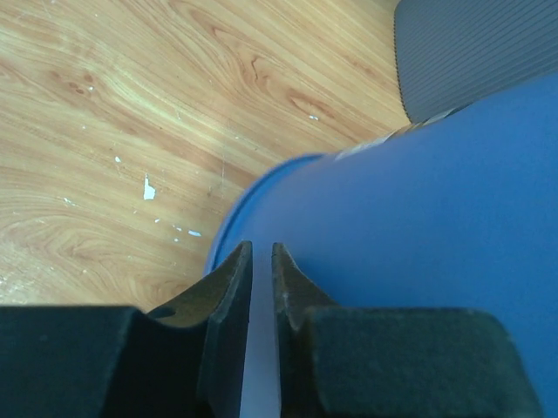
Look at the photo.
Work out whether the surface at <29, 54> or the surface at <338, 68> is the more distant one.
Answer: The surface at <338, 68>.
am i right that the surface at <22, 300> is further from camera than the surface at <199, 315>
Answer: Yes.
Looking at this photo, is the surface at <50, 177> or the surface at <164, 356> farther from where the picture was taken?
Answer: The surface at <50, 177>.
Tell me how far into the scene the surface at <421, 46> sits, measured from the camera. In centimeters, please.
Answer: 34.4 centimetres.
